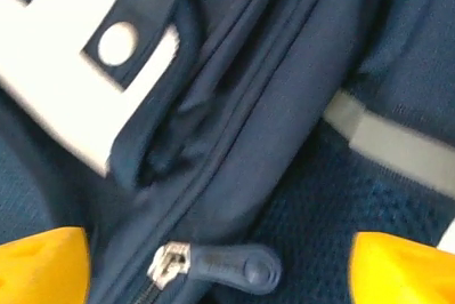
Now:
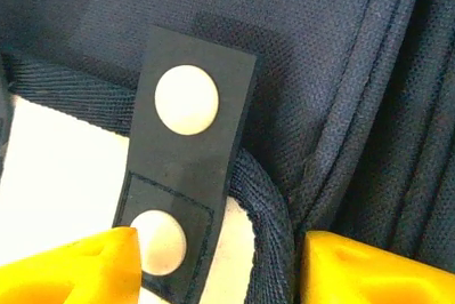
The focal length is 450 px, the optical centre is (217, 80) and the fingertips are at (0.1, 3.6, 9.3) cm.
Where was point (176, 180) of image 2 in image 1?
[142, 7]
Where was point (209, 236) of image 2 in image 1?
[151, 43]
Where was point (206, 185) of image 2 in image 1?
[158, 13]
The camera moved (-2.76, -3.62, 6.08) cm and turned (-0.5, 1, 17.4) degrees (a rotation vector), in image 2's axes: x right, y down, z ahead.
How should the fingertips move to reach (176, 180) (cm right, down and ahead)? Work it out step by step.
In image 1: (142, 7)
Lens distortion: small
With the camera's turn undone = (142, 7) rotated by (0.5, -1, -17.4) degrees = (115, 30)
Disparity in y = 30 − 180 = -150 px
Pixels from centre = 30 − 80 = -50 px
Depth = (focal length × move down − pixels from centre × move ahead) ÷ disparity = (450 × (-3.62) − (-50) × 6.08) ÷ (-150) = (-1629 − (-304)) ÷ (-150) = -1325 ÷ (-150) = 8.8 cm
Right of the camera = (x − centre x) × depth ÷ focal length = (176 − 217) × 8.8 ÷ 450 = -0.8 cm
Down from the camera = (y − centre y) × depth ÷ focal length = (180 − 80) × 8.8 ÷ 450 = 2.0 cm
From the fingertips = (right, down, depth) − fingertips = (-0.8, 2.0, 8.8) − (0.1, 3.6, 9.3) = (-0.9, -1.6, -0.5) cm
Between the fingers? maybe
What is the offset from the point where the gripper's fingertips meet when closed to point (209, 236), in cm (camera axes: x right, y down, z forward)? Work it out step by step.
In image 1: (151, 43)
Lens distortion: small
With the camera's turn undone = (151, 43) rotated by (0.5, -1, -17.4) degrees = (134, 62)
Disparity in y = 62 − 236 = -174 px
Pixels from centre = 62 − 80 = -18 px
Depth = (focal length × move down − pixels from centre × move ahead) ÷ disparity = (450 × (-3.62) − (-18) × 6.08) ÷ (-174) = (-1629 − (-109.44)) ÷ (-174) = -1519.56 ÷ (-174) = 8.7 cm
Right of the camera = (x − centre x) × depth ÷ focal length = (209 − 217) × 8.7 ÷ 450 = -0.2 cm
Down from the camera = (y − centre y) × depth ÷ focal length = (236 − 80) × 8.7 ÷ 450 = 3.0 cm
From the fingertips = (right, down, depth) − fingertips = (-0.2, 3.0, 8.7) − (0.1, 3.6, 9.3) = (-0.3, -0.6, -0.6) cm
Between the fingers? yes
